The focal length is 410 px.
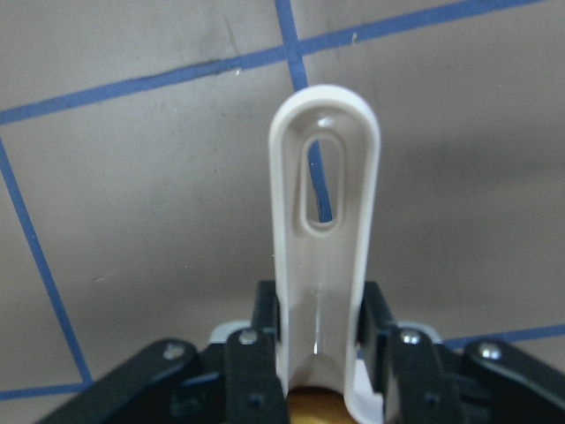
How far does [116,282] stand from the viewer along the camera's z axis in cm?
32.8

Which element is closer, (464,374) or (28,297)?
(464,374)

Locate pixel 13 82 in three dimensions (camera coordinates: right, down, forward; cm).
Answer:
(-19.7, -9.2, 29.3)

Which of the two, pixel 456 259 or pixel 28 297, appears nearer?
pixel 456 259

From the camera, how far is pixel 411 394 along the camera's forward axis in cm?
8.3

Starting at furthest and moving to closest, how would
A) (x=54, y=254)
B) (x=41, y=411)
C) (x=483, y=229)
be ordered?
(x=41, y=411)
(x=54, y=254)
(x=483, y=229)

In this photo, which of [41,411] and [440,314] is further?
[41,411]

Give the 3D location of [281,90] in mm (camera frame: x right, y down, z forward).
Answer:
(-4, -82, 279)

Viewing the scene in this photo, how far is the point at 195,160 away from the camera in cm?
29.7

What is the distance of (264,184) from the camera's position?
29.7cm

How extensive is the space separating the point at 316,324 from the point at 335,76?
177mm

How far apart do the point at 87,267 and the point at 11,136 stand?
113mm

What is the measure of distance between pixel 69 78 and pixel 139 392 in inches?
10.70

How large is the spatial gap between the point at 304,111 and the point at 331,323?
0.08 meters

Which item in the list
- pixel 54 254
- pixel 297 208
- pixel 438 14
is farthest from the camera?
pixel 54 254

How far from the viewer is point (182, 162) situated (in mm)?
298

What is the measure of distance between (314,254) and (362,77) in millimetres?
163

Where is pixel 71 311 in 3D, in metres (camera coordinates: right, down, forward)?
(-0.179, 0.084, 0.338)

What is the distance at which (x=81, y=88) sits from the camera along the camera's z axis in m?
0.29

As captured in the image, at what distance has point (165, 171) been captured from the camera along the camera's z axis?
301mm

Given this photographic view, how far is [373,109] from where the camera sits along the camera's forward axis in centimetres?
27.7

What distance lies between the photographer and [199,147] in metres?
0.29

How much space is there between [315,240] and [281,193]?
0.091 ft
